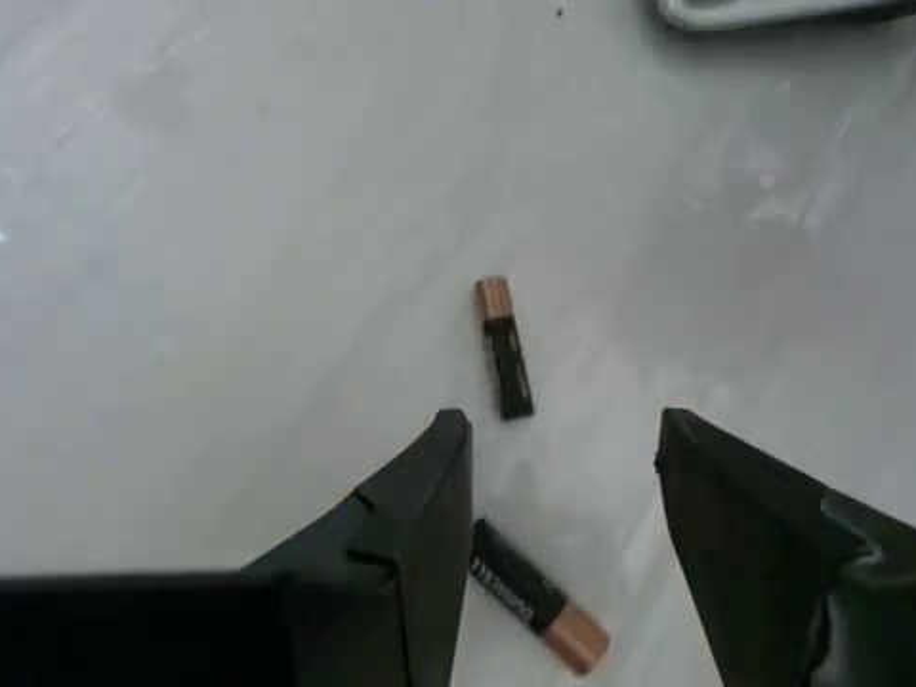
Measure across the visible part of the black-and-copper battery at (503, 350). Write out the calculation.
Physical size ≈ 4.4 cm
Opposite edges: (488, 277), (518, 417)
Size in pixels = √((518 - 488)² + (417 - 277)²) = 143 px
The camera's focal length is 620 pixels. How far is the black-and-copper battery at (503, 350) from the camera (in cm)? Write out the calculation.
Depth = focal length × physical size / size in pixels = 620 × 4.4 / 143 = 19.1 cm
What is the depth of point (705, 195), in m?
0.220
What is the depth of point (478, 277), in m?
0.200
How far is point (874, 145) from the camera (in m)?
0.237
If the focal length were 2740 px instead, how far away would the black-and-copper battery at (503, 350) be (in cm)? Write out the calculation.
Depth = focal length × physical size / size in pixels = 2740 × 4.4 / 143 = 84.3 cm
